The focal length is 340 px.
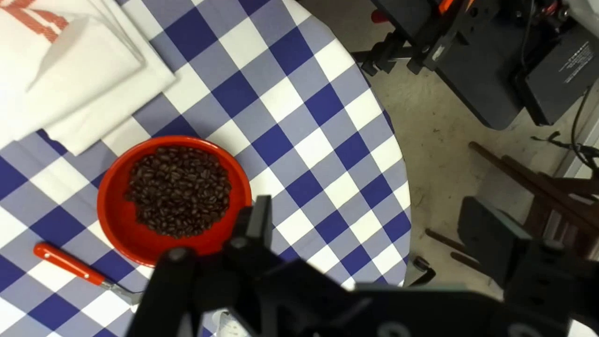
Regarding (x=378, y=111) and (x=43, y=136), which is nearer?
(x=43, y=136)

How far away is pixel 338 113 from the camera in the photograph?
1.520 ft

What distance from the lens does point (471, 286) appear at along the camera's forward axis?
1869mm

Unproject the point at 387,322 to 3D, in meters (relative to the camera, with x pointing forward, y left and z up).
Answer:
(0.075, -0.019, -0.034)

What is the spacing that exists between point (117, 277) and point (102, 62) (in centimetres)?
27.0

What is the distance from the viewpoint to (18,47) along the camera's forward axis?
0.33 m

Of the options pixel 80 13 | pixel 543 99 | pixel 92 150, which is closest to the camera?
pixel 80 13

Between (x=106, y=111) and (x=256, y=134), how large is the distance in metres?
0.17

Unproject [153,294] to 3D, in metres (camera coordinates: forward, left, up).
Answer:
(0.093, 0.039, -0.034)

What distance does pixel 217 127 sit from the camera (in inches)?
16.63

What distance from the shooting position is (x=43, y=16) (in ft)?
1.10

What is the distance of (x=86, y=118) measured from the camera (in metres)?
0.37

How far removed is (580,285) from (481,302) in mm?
49

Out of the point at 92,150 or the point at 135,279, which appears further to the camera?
the point at 135,279

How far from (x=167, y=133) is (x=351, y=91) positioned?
0.788 feet

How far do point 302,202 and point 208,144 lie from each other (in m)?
0.17

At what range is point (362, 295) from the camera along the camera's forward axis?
89 mm

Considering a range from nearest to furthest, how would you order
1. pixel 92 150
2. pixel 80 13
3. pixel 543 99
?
1. pixel 80 13
2. pixel 92 150
3. pixel 543 99

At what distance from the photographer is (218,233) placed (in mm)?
447

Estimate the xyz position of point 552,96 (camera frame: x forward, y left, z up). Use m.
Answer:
(0.443, -0.326, 0.093)

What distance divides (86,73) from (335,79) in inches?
11.07

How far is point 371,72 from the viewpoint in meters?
0.47

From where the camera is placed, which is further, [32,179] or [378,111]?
[378,111]
